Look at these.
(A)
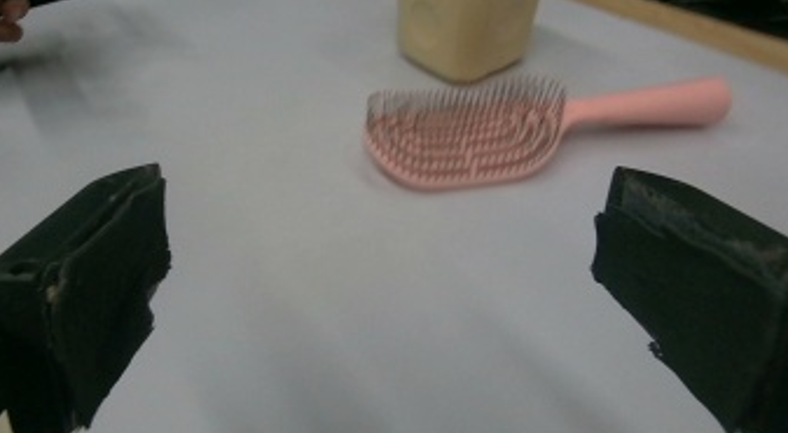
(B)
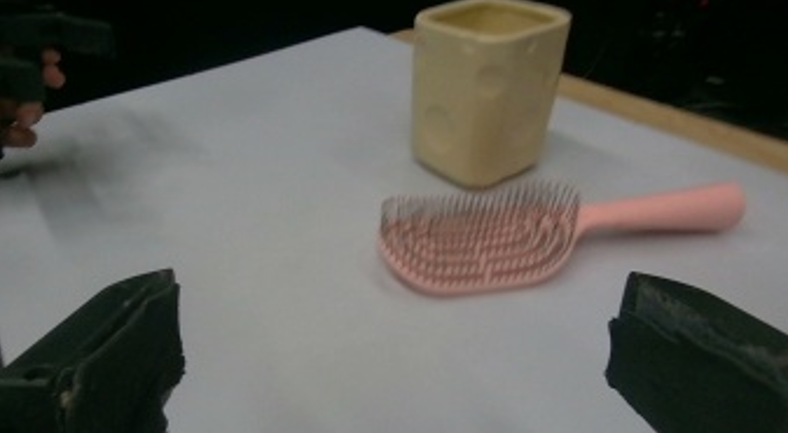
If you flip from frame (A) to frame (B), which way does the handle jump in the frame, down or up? down
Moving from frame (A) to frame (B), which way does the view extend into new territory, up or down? up
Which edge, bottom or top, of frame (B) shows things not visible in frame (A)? top
